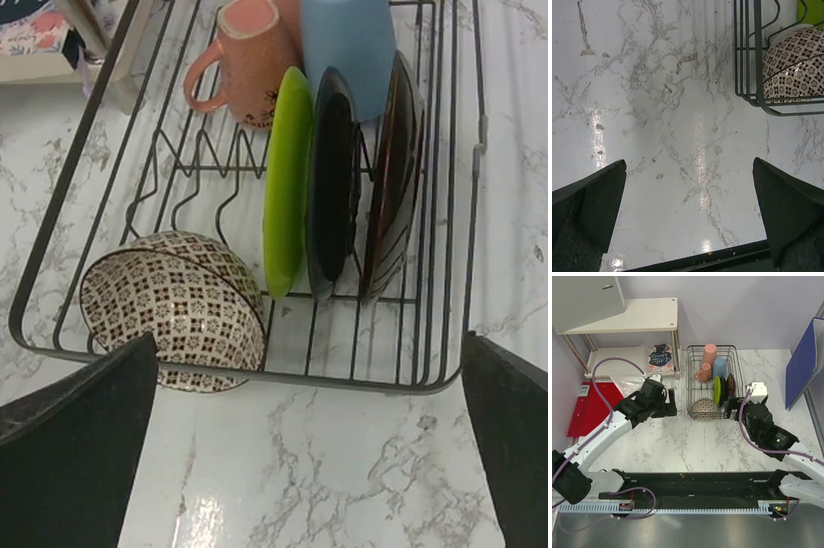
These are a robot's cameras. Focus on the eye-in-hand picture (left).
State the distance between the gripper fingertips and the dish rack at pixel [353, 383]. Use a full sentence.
Measured at the fingertips, my distance to the dish rack at pixel [353, 383] is 21.6cm.
